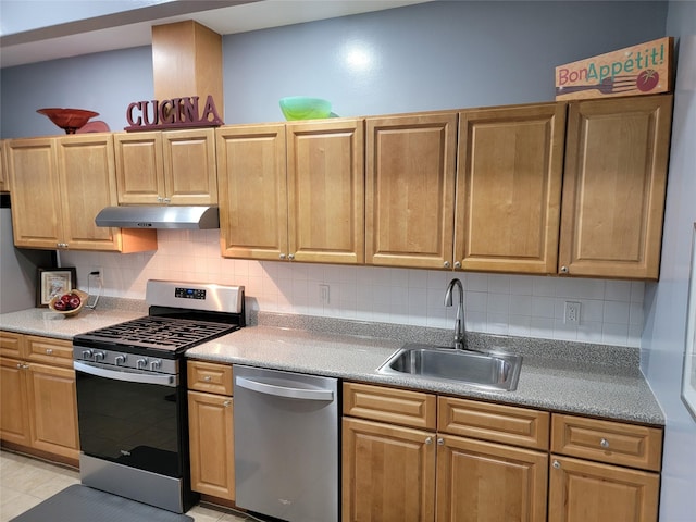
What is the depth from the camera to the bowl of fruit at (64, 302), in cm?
316.0
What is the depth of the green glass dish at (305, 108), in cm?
247.3
